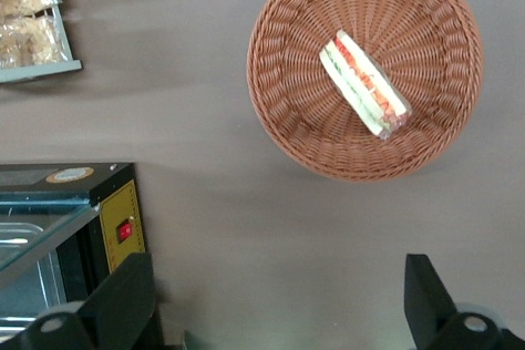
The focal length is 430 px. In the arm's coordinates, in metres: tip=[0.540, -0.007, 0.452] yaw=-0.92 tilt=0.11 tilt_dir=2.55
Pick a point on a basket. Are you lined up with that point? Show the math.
Basket: at (290, 90)
Going straight down, the gripper lands at: (337, 97)
Offset right in the picture ≈ -0.064 m
Offset up in the picture ≈ 0.010 m
Picture right, in the arm's axes = (cos(yaw), sin(yaw)) = (cos(-0.92), sin(-0.92)) = (0.606, -0.796)
Picture up, in the arm's axes = (-sin(yaw), cos(yaw)) = (0.796, 0.606)
Move = offset right × picture right + offset up × picture up = -0.064 × (0.606, -0.796) + 0.010 × (0.796, 0.606) = (-0.031, 0.057) m
Target = tip + move = (0.540, -0.007) + (-0.031, 0.057) = (0.509, 0.050) m
Length of the move = √((-0.031)² + 0.057²) = 0.065 m
Lined up (within 0.02 m)? 0.065 ≥ 0.02, so no
